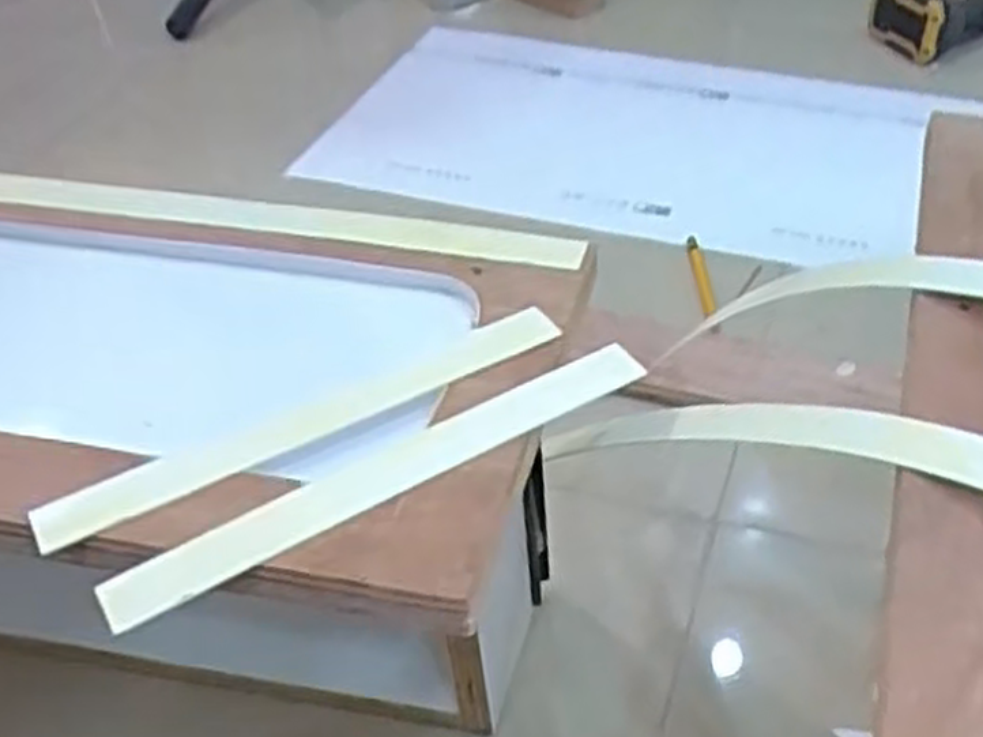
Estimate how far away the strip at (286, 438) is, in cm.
48.3
